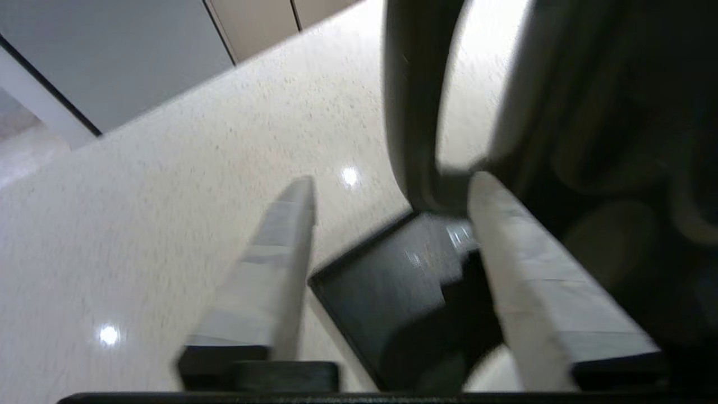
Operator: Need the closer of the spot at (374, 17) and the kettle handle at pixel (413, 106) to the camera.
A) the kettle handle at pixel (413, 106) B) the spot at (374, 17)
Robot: A
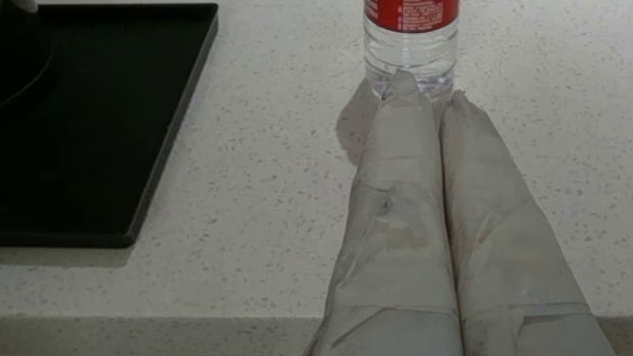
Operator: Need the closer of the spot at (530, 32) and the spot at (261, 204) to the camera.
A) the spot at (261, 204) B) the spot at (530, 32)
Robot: A
